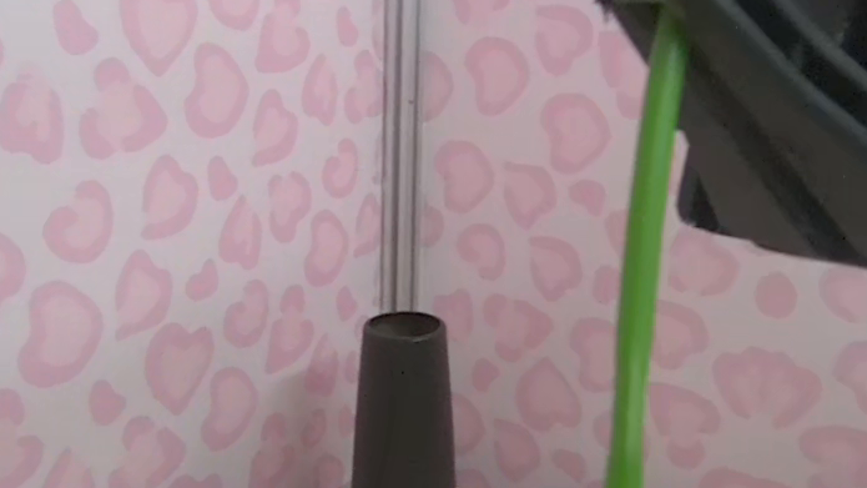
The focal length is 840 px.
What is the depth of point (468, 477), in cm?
95.4
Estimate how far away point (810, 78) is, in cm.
11.8
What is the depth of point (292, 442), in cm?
84.4
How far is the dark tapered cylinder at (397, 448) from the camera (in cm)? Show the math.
True span ≈ 8.5 cm
Edges: (355, 448), (454, 450)
Span in the image = sqrt((454 - 355)^2 + (450 - 448)^2) = 99 px
Distance = focal length * true span / span in the image = 840 * 8.5 / 99 = 72.1 cm
